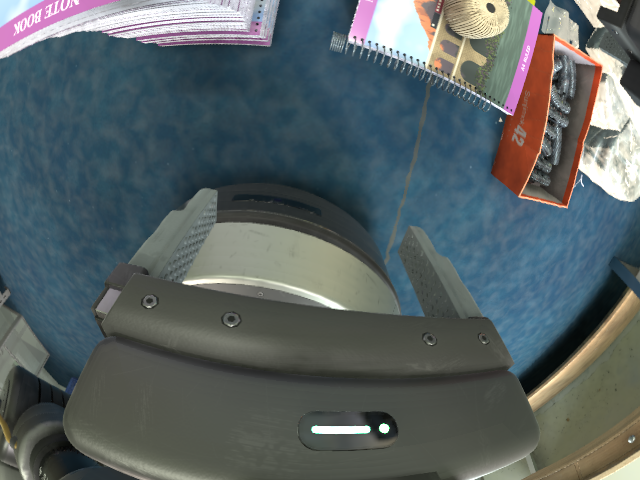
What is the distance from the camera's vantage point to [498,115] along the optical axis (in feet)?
1.427

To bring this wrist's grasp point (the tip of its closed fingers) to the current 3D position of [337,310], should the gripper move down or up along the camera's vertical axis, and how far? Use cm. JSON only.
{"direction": "down", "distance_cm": 2.8}

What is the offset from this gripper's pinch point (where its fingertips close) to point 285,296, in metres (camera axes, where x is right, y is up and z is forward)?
(-0.039, -0.080, 0.175)

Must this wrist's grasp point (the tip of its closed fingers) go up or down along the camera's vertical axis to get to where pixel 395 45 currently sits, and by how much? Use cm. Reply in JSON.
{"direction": "up", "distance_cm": 24.5}

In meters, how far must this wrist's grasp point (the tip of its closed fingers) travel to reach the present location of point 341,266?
0.216

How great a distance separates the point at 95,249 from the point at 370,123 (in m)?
0.774

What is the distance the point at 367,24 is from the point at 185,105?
34.6 centimetres

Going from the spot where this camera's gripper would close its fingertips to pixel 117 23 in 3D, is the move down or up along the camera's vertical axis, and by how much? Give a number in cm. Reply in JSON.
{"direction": "up", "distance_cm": 24.1}

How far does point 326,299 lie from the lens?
0.335 m

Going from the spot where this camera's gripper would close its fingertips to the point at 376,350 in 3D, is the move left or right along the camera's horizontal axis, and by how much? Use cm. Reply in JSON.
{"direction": "right", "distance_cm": 1.7}

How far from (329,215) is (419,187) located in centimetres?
22.5

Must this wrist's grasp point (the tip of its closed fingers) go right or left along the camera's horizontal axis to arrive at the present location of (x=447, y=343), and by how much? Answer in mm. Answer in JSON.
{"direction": "right", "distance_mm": 38}

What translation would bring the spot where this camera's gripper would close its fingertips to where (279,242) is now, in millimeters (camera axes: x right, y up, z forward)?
(-48, -13, 187)

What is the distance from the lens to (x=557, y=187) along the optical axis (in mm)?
456

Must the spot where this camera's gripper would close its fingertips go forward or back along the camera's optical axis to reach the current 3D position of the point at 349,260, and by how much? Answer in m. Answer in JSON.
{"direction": "forward", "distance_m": 0.219}

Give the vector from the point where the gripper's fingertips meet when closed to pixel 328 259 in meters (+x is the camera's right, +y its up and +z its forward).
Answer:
(0.015, -0.036, 0.202)

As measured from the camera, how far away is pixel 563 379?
3.079 feet

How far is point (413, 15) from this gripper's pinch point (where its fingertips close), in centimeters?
33.1

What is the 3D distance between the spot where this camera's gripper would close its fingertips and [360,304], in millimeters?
240

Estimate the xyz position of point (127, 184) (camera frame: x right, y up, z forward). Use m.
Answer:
(-0.430, 0.124, 0.490)
